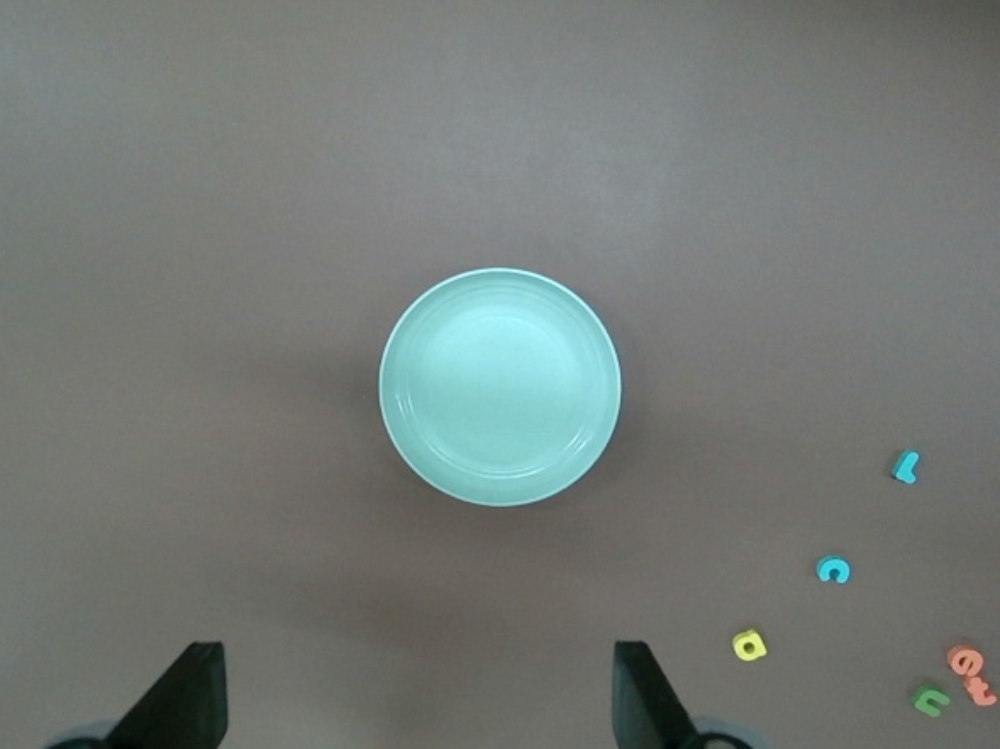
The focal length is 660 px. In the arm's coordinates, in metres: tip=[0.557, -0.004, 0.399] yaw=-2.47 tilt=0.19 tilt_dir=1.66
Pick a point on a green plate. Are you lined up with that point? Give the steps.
Green plate: pixel (500, 366)
Going straight down, the gripper lands at: (499, 366)
Offset right in the picture ≈ 0.001 m
Offset up in the picture ≈ -0.001 m
Picture right, in the arm's axes = (cos(yaw), sin(yaw)) = (cos(-2.47), sin(-2.47)) = (-0.783, -0.622)
Picture up, in the arm's axes = (-sin(yaw), cos(yaw)) = (0.622, -0.783)
Move = offset right × picture right + offset up × picture up = 0.001 × (-0.783, -0.622) + (-0.001) × (0.622, -0.783) = (-0.001, 0.000) m
Target = tip + move = (0.557, -0.004) + (-0.001, 0.000) = (0.556, -0.004) m
Distance to move = √((-0.001)² + 0.000²) = 0.001 m
Lined up (within 0.02 m)? 0.001 < 0.02, so yes
